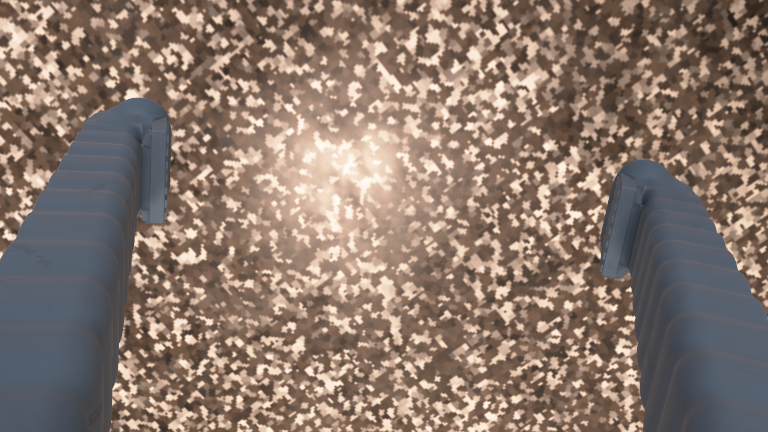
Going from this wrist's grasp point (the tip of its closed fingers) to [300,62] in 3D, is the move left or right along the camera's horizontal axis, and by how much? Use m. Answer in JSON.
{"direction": "left", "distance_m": 0.050}

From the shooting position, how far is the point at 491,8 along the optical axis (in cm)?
37.7

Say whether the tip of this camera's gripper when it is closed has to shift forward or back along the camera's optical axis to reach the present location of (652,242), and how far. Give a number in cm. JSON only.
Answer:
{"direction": "back", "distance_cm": 8.9}

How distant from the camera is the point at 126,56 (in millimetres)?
385

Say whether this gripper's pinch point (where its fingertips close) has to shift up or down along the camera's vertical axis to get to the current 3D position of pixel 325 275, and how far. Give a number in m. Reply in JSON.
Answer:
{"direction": "down", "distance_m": 0.053}

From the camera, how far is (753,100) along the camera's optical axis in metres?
0.390

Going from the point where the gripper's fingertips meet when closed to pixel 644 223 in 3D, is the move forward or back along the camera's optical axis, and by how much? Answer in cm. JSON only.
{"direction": "back", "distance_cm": 5.4}

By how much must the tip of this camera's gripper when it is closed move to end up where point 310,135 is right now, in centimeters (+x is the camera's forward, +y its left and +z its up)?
(9.5, 4.6, 3.2)

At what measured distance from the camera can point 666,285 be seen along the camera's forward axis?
173 millimetres

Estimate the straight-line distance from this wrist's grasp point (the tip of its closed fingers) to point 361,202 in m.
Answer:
0.108

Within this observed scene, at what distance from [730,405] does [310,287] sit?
0.331m

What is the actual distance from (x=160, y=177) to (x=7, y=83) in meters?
0.194

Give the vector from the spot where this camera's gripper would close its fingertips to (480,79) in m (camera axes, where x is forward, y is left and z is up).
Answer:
(0.085, -0.053, 0.063)

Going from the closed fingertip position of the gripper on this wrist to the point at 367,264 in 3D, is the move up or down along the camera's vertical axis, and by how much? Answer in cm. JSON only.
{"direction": "down", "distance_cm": 4.6}

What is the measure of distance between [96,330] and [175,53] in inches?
11.80

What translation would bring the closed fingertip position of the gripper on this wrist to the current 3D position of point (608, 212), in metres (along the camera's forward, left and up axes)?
(-0.010, -0.094, -0.014)

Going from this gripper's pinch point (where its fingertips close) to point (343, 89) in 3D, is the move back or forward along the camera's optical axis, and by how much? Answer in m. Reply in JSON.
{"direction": "forward", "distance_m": 0.087}

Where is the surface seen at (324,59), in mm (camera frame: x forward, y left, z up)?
(385, 34, 89)

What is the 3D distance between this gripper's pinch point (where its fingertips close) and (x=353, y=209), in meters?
0.110

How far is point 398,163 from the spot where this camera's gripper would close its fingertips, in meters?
0.100
